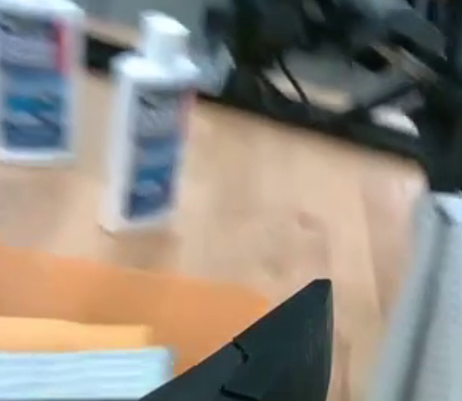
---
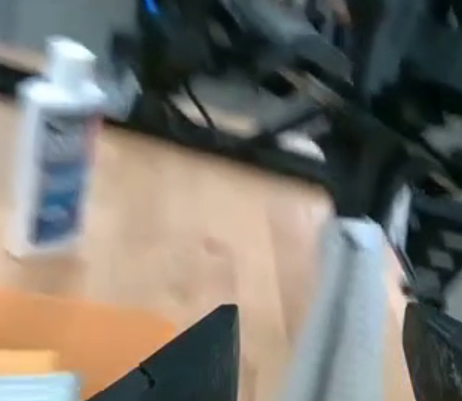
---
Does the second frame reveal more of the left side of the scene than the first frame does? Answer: No
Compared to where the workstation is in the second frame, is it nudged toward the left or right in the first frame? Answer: Right
